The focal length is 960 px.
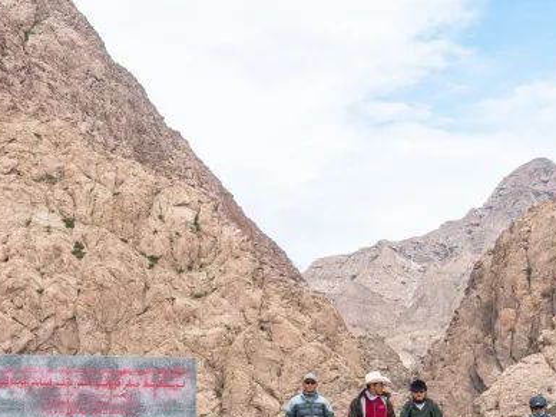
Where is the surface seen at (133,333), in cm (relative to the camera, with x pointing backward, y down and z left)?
(-6962, 921, 1065)

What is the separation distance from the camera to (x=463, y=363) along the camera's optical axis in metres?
82.3

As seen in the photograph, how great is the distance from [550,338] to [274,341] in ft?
67.4

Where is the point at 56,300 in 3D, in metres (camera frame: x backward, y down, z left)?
(-67.13, 6.60, 15.90)

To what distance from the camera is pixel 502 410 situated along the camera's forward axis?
60.2 m

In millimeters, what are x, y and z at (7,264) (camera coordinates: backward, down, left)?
(-66932, 4025, 19445)

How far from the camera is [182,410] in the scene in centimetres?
1593

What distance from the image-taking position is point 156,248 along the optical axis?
247 feet

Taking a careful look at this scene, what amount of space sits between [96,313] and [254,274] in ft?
49.0

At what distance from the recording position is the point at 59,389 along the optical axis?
1559 cm

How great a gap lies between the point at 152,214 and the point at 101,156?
6.82 m

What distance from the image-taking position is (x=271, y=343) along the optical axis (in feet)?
243

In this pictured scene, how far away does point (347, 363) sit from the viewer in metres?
79.4

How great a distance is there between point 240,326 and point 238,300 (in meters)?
2.37

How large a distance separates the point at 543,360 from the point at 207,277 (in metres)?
26.3

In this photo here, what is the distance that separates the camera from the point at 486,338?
3186 inches

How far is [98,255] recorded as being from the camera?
70632 mm
